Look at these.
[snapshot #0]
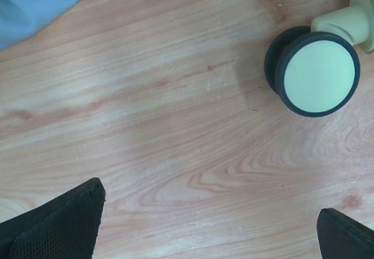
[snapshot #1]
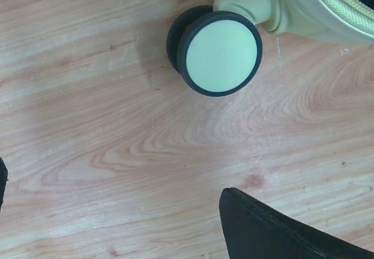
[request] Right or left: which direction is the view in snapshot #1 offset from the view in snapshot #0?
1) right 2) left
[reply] 1
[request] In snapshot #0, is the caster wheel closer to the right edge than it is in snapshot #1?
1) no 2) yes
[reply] 2
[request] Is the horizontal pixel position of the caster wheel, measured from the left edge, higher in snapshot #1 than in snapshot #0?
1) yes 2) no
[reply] 2
